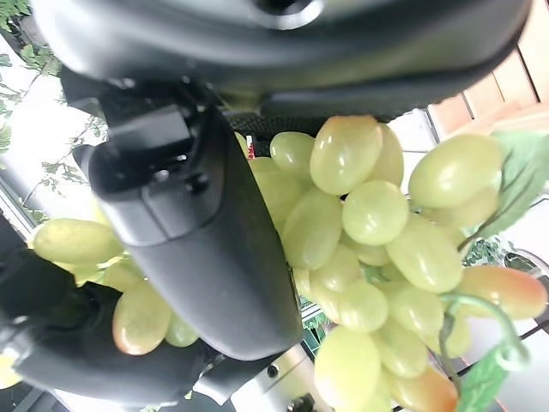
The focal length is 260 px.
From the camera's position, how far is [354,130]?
0.081 metres

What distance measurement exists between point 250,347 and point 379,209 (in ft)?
0.210

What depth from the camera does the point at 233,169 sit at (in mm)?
65

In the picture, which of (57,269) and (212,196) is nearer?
(212,196)

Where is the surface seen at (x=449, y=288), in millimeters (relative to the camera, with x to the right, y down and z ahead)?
(66, 28, 96)

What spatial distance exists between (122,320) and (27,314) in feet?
0.106

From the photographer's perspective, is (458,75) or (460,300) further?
(460,300)

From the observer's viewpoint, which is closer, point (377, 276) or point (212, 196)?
point (212, 196)

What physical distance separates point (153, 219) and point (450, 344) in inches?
4.66

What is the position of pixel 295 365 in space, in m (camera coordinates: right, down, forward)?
(0.015, 0.103, 0.177)

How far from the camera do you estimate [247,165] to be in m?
0.070

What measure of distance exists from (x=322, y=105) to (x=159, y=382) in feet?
0.477

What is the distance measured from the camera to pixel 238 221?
0.067 metres

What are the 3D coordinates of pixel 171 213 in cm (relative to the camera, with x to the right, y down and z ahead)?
(-2.3, 0.0, 5.8)

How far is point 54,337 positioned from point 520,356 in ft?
0.599

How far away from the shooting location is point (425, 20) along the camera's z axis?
0.146 feet

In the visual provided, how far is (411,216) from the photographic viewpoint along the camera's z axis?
9.7cm

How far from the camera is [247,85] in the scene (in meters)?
0.055

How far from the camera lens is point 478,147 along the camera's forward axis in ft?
0.294

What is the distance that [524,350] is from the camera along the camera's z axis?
98 millimetres

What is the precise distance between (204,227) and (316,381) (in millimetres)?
87
